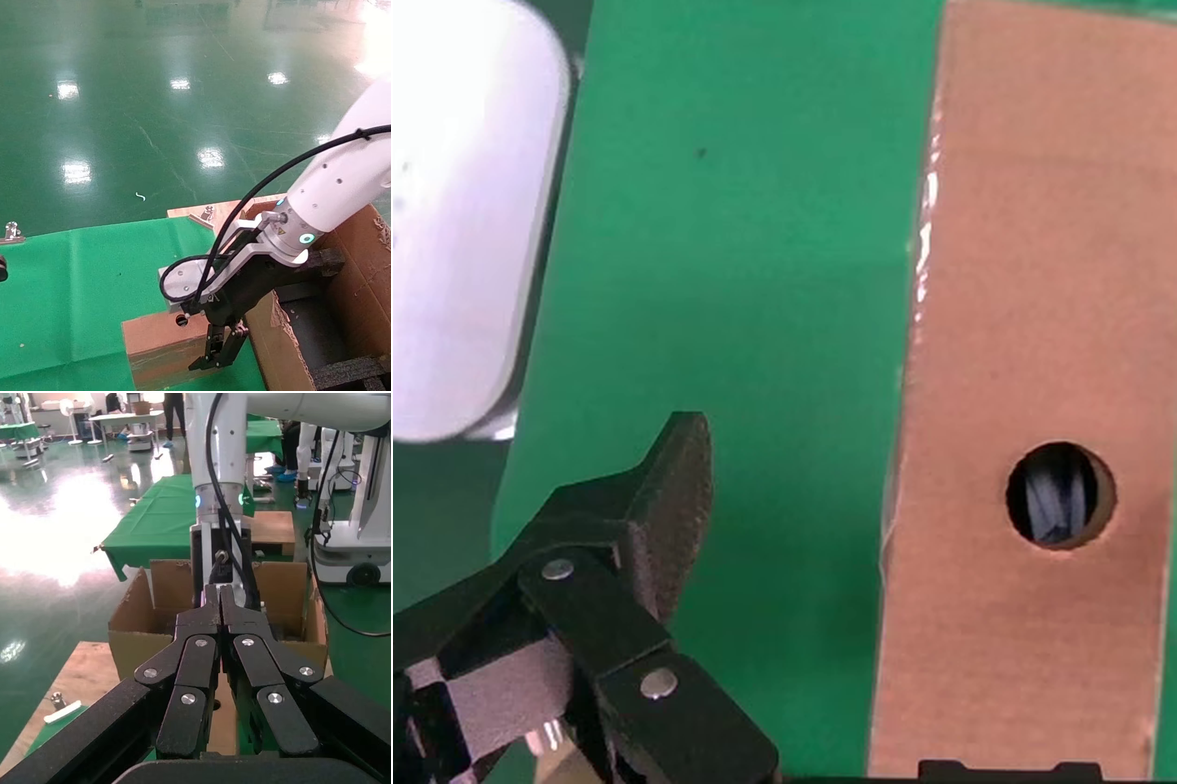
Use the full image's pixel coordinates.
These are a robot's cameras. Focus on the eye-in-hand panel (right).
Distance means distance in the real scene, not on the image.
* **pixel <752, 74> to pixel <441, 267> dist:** 38.1 cm
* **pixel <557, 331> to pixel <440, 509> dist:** 54.0 cm
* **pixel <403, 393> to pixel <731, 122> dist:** 41.8 cm
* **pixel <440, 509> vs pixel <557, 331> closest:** pixel <557, 331>
